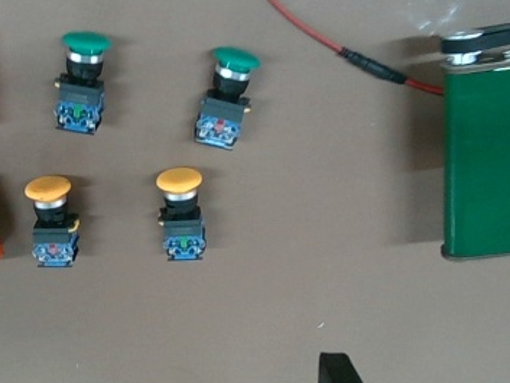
Q1. Suppose you stand behind the camera facing the same way. Which shoulder, right or left, is the green-capped button near 83,42 closer to?
A1. left

Q2. Which half of the photo should I crop off to keep the yellow-capped button near 51,187, left or right?
A2. right

Q3. After a quarter turn to the left, which edge would the yellow-capped button near 51,187 be closer to, the top or bottom?
A3. bottom

